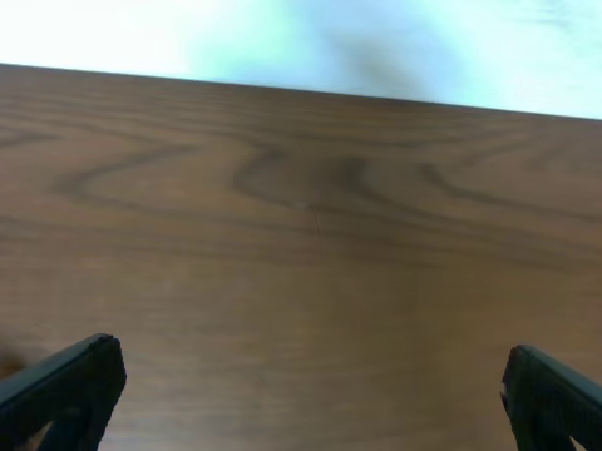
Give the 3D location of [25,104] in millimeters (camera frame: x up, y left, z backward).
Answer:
(100, 227, -337)

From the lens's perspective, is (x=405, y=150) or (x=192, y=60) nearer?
(x=192, y=60)

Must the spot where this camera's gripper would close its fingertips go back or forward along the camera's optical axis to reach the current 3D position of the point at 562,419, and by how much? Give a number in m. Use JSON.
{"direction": "back", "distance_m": 0.022}

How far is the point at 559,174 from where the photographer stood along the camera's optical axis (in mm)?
385

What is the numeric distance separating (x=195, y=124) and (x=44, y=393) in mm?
306

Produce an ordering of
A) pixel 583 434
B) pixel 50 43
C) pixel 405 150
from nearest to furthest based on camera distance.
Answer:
pixel 583 434
pixel 50 43
pixel 405 150

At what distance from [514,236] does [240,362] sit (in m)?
0.261

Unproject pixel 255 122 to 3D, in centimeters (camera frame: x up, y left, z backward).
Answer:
(9.1, 4.0, -35.9)

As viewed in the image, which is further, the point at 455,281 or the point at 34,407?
the point at 455,281

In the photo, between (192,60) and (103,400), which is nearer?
(103,400)

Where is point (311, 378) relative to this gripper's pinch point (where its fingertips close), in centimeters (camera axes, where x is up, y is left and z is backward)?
(-8.1, -0.6, -21.1)

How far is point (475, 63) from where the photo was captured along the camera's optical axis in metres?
0.325

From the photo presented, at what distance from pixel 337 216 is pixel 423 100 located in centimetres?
14.4

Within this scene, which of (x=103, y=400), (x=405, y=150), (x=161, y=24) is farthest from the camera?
(x=405, y=150)

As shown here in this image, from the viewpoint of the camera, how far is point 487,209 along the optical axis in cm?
36.4

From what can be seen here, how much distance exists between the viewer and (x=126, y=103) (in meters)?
0.349

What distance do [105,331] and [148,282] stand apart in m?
0.045

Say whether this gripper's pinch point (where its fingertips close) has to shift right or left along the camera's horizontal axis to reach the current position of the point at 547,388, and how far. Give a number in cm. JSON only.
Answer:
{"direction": "right", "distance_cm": 4.6}

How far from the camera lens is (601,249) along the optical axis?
367 mm

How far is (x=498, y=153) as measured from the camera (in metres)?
0.382

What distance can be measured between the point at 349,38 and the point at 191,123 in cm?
14.9

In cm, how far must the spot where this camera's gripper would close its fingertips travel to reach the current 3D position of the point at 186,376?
23.0

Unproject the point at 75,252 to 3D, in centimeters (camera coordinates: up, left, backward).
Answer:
(-2.0, 17.0, -31.0)

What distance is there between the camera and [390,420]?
0.304 meters

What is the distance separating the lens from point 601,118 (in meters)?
0.406

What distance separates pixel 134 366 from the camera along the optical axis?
0.293 meters

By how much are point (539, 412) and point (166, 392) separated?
26.8 centimetres
